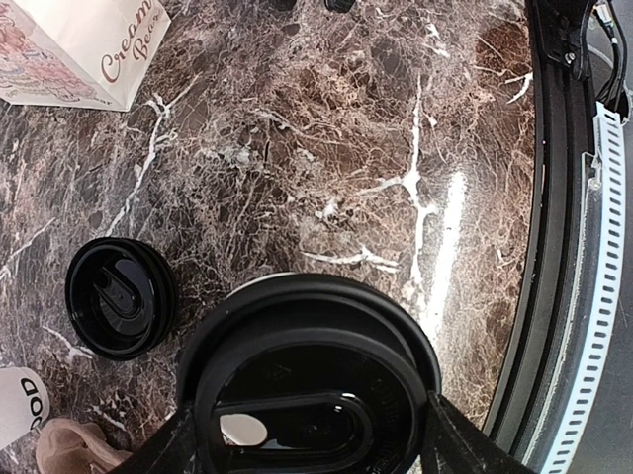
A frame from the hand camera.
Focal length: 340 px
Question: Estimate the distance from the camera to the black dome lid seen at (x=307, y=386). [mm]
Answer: roughly 86 mm

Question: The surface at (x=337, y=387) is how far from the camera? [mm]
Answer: roughly 86 mm

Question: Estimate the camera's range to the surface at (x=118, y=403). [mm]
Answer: roughly 243 mm

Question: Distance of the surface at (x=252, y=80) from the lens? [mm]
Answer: roughly 268 mm

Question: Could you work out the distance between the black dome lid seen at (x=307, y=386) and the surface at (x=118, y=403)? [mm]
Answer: roughly 254 mm

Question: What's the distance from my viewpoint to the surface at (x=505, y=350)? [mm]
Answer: roughly 235 mm

